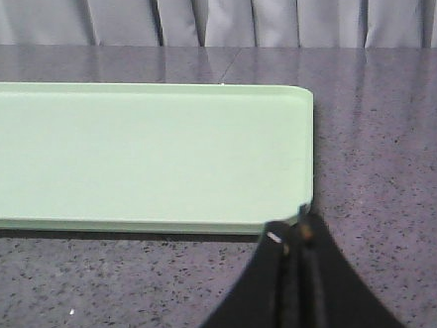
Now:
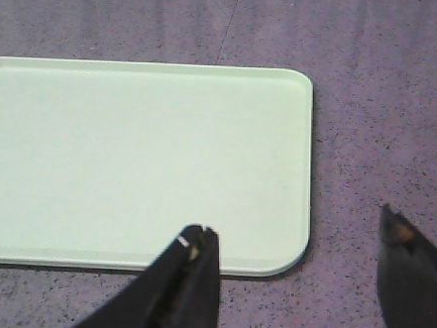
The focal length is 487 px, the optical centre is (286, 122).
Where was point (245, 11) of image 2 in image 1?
[245, 58]
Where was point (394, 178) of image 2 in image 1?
[406, 162]
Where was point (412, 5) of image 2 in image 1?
[410, 52]
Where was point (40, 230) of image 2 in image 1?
[7, 203]
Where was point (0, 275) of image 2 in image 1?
out of view
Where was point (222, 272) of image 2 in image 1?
[216, 231]
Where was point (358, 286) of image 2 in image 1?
[372, 245]
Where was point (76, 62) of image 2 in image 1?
[72, 86]
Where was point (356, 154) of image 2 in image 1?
[362, 145]
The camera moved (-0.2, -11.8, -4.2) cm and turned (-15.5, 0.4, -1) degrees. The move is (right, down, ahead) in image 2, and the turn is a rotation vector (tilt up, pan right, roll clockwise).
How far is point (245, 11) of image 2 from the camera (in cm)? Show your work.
In image 1: (245, 58)
Lens distortion: small
Corrected for the turn = (245, 58) rotated by (15.5, -0.4, 1) degrees = (241, -85)
Shift in y = -85 - 11 = -96 px
Pixels from centre = -85 - 122 = -207 px
Depth = (focal length · move down - pixels from centre · move ahead) / shift = (487 · (-11.8) - (-207) · (-4.2)) / (-96) = (-5746.6 - 869.4) / (-96) = -6616 / (-96) = 68.9 cm
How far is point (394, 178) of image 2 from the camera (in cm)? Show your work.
In image 1: (406, 162)
Lens distortion: small
Corrected for the turn = (406, 162) rotated by (15.5, -0.4, 1) degrees = (404, 31)
Shift in y = 31 - 178 = -147 px
Pixels from centre = 31 - 122 = -91 px
Depth = (focal length · move down - pixels from centre · move ahead) / shift = (487 · (-11.8) - (-91) · (-4.2)) / (-147) = (-5746.6 - 382.2) / (-147) = -6128.8 / (-147) = 41.7 cm
